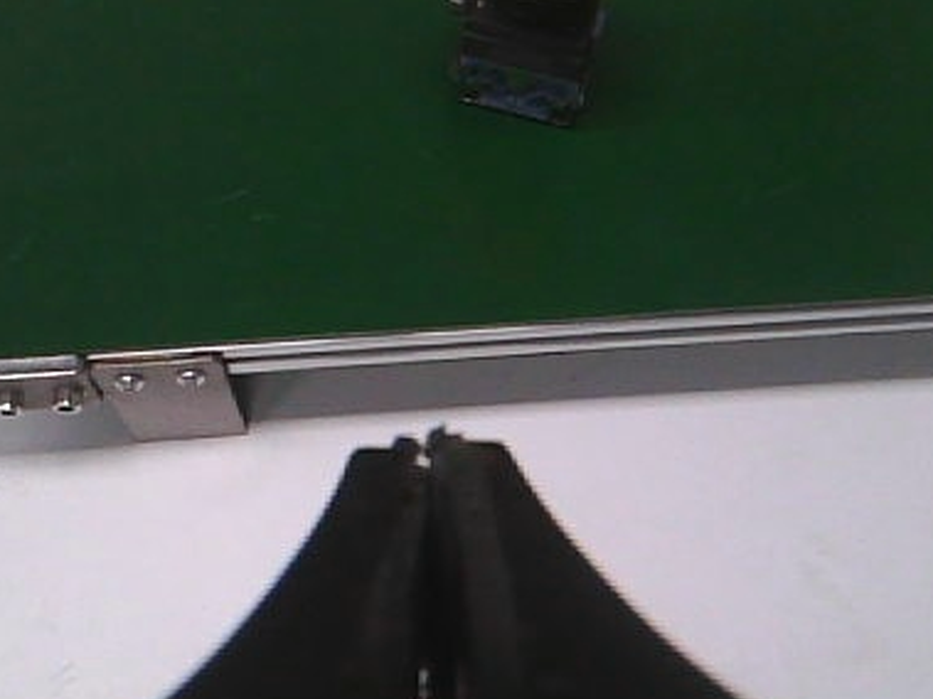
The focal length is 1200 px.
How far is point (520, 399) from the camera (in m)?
0.38
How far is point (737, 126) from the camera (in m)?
0.34
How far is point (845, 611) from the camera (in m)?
0.35
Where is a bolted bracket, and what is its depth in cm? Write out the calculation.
Position in the image: (163, 395)
Opposite edges: (104, 396), (235, 396)
Apparent span = 235 - 104 = 131 px
Real span ≈ 3.5 cm
Distance = focal length * real span / apparent span = 1200 * 3.5 / 131 = 32.1 cm
